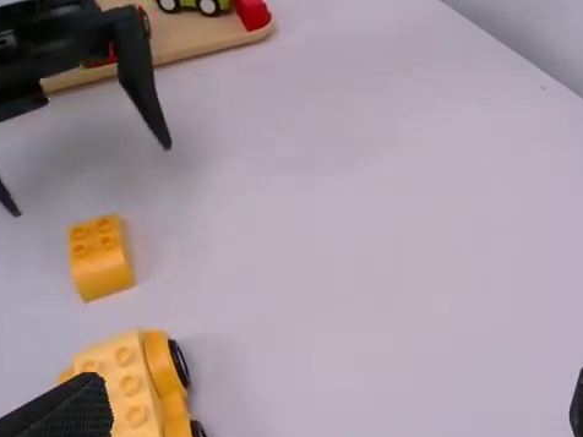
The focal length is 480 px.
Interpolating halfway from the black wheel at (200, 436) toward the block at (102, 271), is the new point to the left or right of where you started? Left.
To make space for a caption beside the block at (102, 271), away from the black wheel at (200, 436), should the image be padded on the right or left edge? Left.
